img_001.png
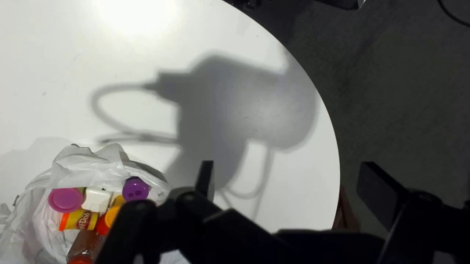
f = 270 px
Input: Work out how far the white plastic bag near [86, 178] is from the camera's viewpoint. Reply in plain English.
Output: From the viewpoint of this photo, the white plastic bag near [86, 178] is 449 millimeters away.
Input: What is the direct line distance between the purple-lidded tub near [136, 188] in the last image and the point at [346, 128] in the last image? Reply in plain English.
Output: The distance of the purple-lidded tub near [136, 188] in the last image from the point at [346, 128] in the last image is about 1484 millimeters.
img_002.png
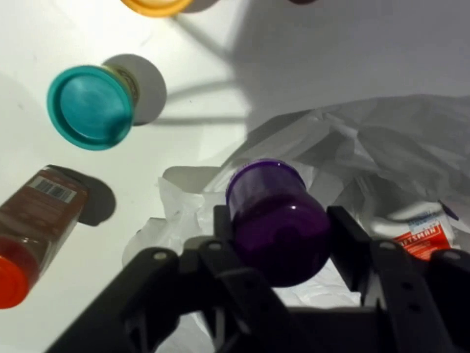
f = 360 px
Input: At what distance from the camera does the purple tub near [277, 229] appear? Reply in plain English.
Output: Along the camera's viewing axis, the purple tub near [277, 229] is 152 millimeters out.
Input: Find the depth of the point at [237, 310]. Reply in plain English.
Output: From the lens, the point at [237, 310] is about 88 millimeters away.
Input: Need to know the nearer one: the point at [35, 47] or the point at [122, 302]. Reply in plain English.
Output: In the depth comparison of the point at [35, 47] and the point at [122, 302], the closer one is the point at [122, 302].
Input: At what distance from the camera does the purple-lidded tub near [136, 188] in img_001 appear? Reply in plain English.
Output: The z-distance from the camera to the purple-lidded tub near [136, 188] in img_001 is 478 millimeters.
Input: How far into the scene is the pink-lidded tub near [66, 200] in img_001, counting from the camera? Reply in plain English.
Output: The range from the camera to the pink-lidded tub near [66, 200] in img_001 is 460 millimeters.
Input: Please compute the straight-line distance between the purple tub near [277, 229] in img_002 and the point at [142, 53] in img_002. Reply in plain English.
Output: Taking depth into account, the purple tub near [277, 229] in img_002 and the point at [142, 53] in img_002 are 165 millimeters apart.
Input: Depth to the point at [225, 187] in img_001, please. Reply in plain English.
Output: The scene depth at the point at [225, 187] in img_001 is 591 millimeters.
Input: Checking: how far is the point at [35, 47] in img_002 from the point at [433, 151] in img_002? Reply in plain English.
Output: Measured in 3D, the distance from the point at [35, 47] in img_002 to the point at [433, 151] in img_002 is 256 millimeters.
